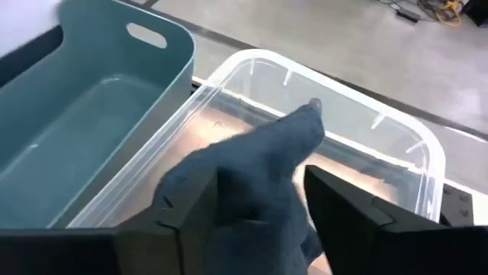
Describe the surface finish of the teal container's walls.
smooth and plain
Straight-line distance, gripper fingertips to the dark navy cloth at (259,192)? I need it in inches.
The distance from the fingertips to the dark navy cloth at (259,192) is 0.5 in.
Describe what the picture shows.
A gripper's dark fingers are at a piece of dark blue fabric over a clear plastic bin, with a teal bin beside it on the left.
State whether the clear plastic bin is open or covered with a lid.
open, with no lid on
